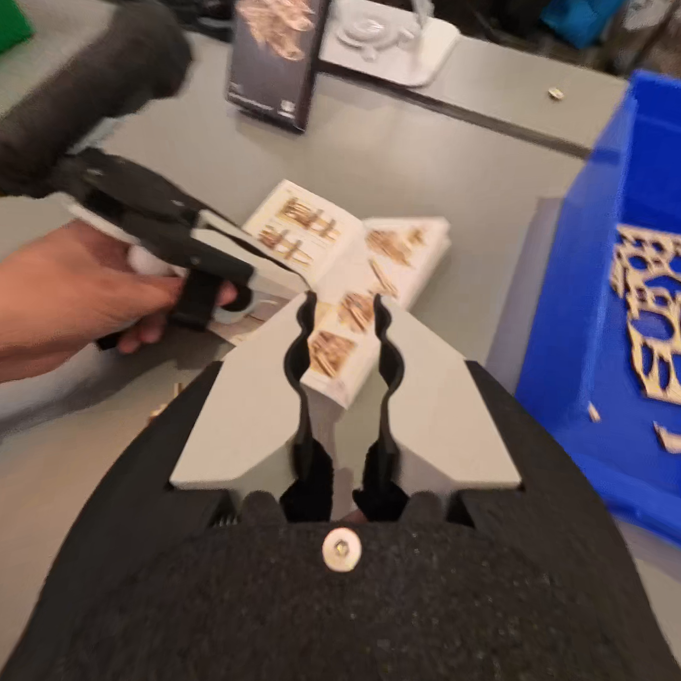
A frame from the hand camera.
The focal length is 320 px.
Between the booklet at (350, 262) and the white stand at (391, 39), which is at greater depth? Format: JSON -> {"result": "white stand"}
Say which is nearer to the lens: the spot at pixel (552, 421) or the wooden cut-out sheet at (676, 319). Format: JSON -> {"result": "spot at pixel (552, 421)"}
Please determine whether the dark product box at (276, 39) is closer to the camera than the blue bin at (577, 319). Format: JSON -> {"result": false}
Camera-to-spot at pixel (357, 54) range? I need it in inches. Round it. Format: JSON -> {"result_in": 16}
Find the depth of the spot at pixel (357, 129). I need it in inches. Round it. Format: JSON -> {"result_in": 14}
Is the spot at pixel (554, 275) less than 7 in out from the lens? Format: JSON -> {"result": false}
